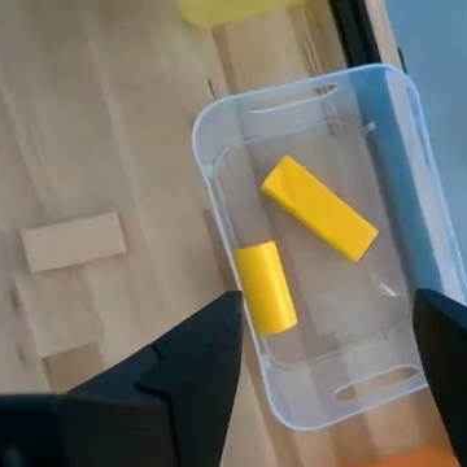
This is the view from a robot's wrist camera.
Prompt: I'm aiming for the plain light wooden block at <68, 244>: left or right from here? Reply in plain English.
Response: Compared with the jaws, the plain light wooden block at <68, 244> is off to the left.

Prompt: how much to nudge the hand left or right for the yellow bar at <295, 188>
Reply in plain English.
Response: The arm's lateral step to align the jaws with the yellow bar at <295, 188> is 0.9 centimetres left.

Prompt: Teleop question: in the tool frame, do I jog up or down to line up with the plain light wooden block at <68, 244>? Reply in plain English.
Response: To aim directly at the plain light wooden block at <68, 244>, the end effector must shift, in its own frame, down.

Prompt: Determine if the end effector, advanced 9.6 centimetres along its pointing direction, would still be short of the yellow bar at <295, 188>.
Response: Yes.

